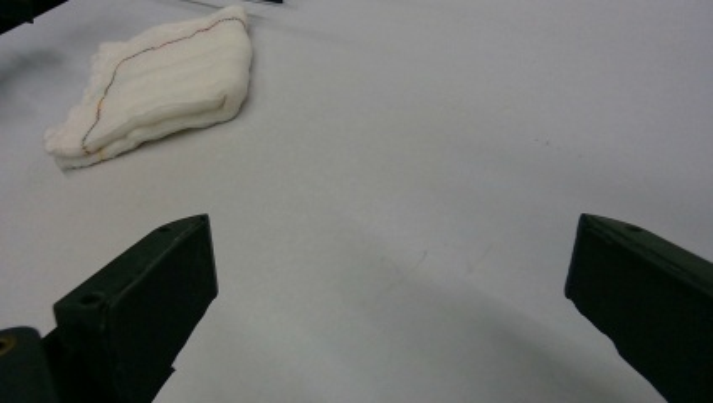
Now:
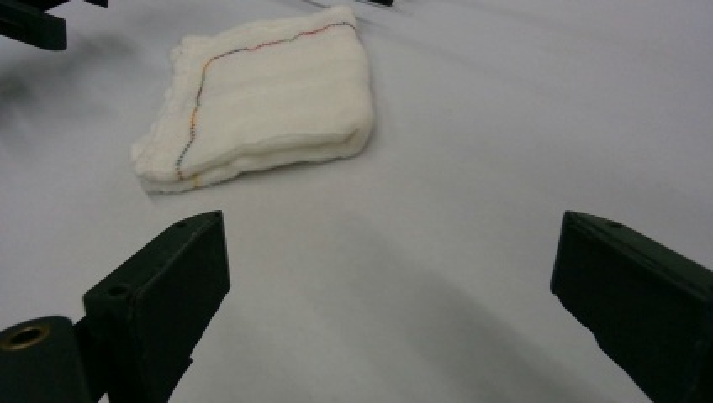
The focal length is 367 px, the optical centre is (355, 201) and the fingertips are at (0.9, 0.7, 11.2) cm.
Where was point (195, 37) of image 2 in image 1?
[111, 44]
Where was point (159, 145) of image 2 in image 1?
[69, 128]
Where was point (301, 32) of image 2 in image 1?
[198, 30]
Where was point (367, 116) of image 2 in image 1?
[236, 85]
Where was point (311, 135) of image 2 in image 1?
[188, 103]
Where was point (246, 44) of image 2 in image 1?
[152, 44]
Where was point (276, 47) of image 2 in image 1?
[176, 44]
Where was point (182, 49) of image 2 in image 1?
[99, 54]
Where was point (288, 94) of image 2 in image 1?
[176, 77]
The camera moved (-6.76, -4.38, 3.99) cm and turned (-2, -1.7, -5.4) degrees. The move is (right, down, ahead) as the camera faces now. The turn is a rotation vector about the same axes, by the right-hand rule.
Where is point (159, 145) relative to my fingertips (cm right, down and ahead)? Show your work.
Match in image 1: (69, 128)
Lens distortion: small
Corrected for the turn = (69, 128) rotated by (2, 1.7, 5.4) degrees = (92, 91)
Disparity in x = 92 - 159 = -67 px
Pixels from centre = 92 - 355 = -263 px
Depth = (focal length * move right - pixels from centre * move ahead) / disparity = (367 * (-6.76) - (-263) * 3.99) / (-67) = (-2480.92 - (-1049.37)) / (-67) = -1431.55 / (-67) = 21.4 cm
Right of the camera = (x - centre x) * depth / focal length = (159 - 355) * 21.4 / 367 = -11.4 cm
Down from the camera = (y - centre y) * depth / focal length = (145 - 201) * 21.4 / 367 = -3.3 cm
From the fingertips = (right, down, depth) - fingertips = (-11.4, -3.3, 21.4) - (0.9, 0.7, 11.2) = (-12.3, -4.0, 10.2) cm
Between the fingers? no
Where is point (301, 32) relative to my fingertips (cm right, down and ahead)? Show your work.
Match in image 1: (198, 30)
Lens distortion: small
Corrected for the turn = (198, 30) rotated by (2, 1.7, 5.4) degrees = (225, 3)
Disparity in x = 225 - 301 = -76 px
Pixels from centre = 225 - 355 = -130 px
Depth = (focal length * move right - pixels from centre * move ahead) / disparity = (367 * (-6.76) - (-130) * 3.99) / (-76) = (-2480.92 - (-518.7)) / (-76) = -1962.22 / (-76) = 25.8 cm
Right of the camera = (x - centre x) * depth / focal length = (301 - 355) * 25.8 / 367 = -3.8 cm
Down from the camera = (y - centre y) * depth / focal length = (32 - 201) * 25.8 / 367 = -11.9 cm
From the fingertips = (right, down, depth) - fingertips = (-3.8, -11.9, 25.8) - (0.9, 0.7, 11.2) = (-4.7, -12.6, 14.6) cm
Between the fingers? no
